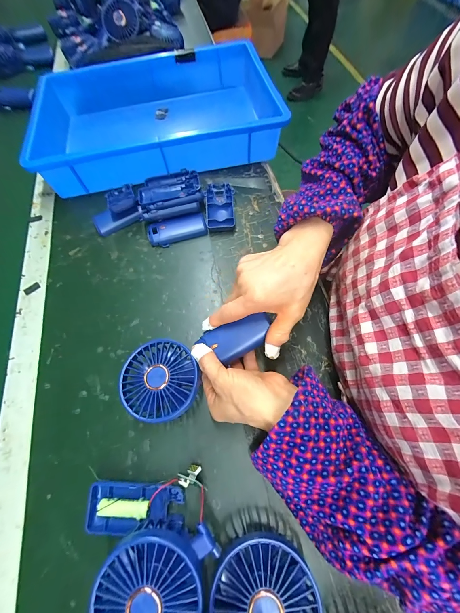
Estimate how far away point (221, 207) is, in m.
0.424
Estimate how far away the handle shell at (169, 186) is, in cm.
44.0
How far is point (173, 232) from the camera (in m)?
0.399
